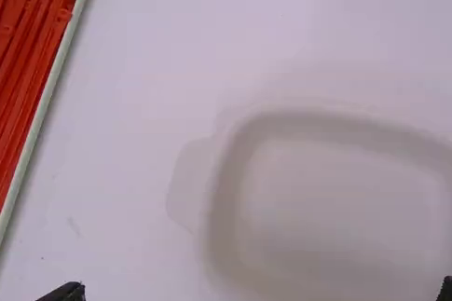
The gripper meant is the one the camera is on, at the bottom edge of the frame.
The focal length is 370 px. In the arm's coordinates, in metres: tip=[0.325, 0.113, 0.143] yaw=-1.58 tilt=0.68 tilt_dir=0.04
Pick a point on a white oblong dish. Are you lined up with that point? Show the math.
White oblong dish: pixel (345, 209)
Going straight down, the gripper lands at: (275, 268)
Error right in the picture ≈ 0.053 m
Error up in the picture ≈ 0.041 m
Picture right, in the arm's axes = (cos(yaw), sin(yaw)) = (cos(-1.58), sin(-1.58)) = (-0.009, -1.000)
Picture up, in the arm's axes = (-sin(yaw), cos(yaw)) = (1.000, -0.009)
Move = error right * picture right + error up * picture up = 0.053 * (-0.009, -1.000) + 0.041 * (1.000, -0.009) = (0.041, -0.053) m
Target = tip + move = (0.325, 0.113) + (0.041, -0.053) = (0.366, 0.060) m
Distance to move = sqrt(0.041^2 + (-0.053)^2) = 0.067 m
Lined up (within 0.02 m)? 0.067 >= 0.02, so no
